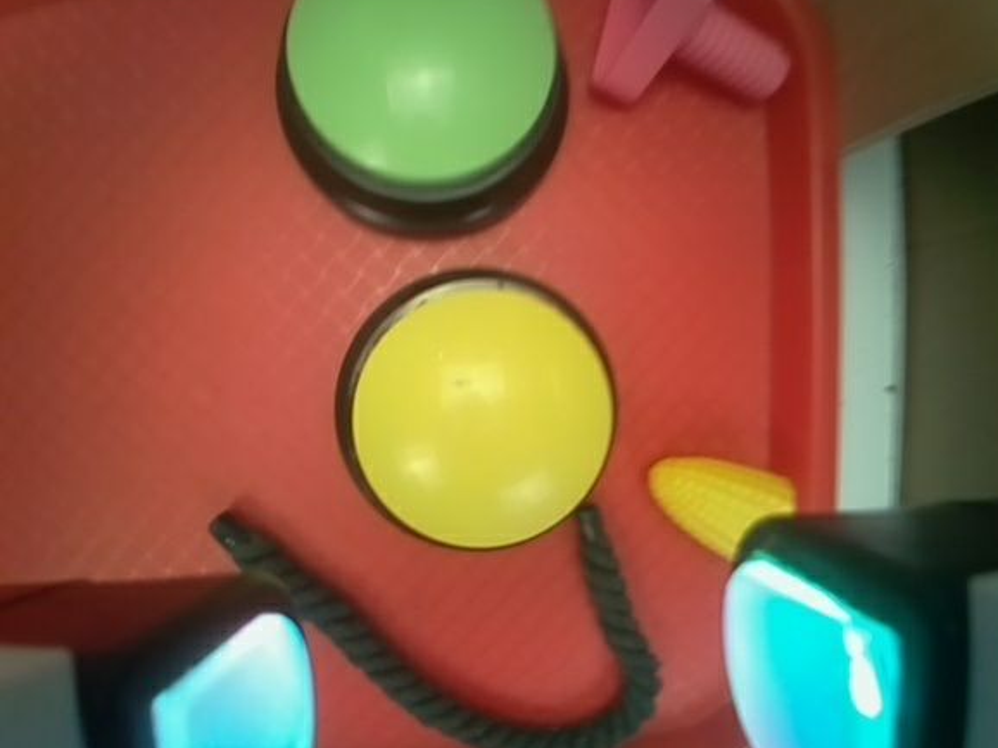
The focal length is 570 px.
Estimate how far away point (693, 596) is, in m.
0.206
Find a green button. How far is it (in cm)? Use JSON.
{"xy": [420, 76], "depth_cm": 14.3}
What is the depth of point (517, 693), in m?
0.202
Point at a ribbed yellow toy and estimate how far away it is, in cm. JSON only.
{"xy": [712, 498], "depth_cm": 17.9}
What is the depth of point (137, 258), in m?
0.168
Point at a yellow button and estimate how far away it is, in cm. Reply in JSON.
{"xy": [480, 422], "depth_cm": 15.1}
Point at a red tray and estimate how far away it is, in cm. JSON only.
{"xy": [190, 292], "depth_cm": 17.2}
